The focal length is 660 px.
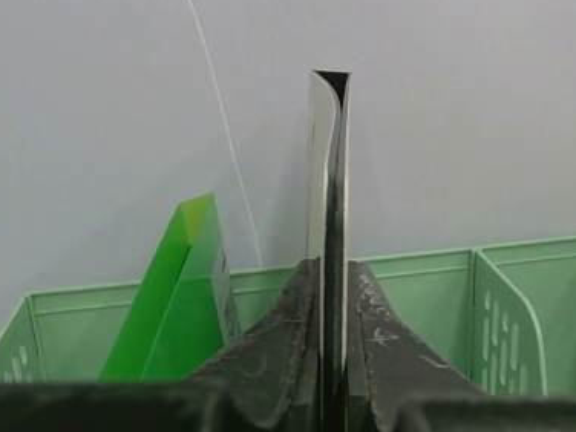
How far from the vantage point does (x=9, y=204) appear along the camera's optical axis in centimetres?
38.9

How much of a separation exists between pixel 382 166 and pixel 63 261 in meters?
0.195

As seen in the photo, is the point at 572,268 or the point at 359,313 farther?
the point at 572,268

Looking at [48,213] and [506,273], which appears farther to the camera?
[48,213]

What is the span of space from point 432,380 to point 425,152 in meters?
0.298

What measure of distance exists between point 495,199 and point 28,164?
0.872 ft

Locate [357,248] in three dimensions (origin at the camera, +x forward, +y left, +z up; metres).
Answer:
(0.388, -0.042, -0.019)

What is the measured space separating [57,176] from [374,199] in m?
0.180

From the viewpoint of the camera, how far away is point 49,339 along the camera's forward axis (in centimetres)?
33.6

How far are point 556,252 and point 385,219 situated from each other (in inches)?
3.95

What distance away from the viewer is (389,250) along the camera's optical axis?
0.387m

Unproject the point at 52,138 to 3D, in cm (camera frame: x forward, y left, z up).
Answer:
(37.4, 12.9, 4.3)

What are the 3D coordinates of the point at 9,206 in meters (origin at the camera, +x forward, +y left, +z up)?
(0.389, 0.158, 0.006)

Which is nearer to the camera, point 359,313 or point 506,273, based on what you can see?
point 359,313

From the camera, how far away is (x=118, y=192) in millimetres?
384

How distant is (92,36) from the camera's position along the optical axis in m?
0.353

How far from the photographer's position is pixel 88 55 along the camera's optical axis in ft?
1.172

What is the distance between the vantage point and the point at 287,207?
382 mm

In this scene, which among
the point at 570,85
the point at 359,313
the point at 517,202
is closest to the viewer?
the point at 359,313

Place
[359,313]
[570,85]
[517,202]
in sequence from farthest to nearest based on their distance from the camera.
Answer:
[517,202], [570,85], [359,313]

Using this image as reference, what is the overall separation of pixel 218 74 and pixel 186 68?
1.7cm

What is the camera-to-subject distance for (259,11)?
345mm

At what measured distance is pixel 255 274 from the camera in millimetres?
377
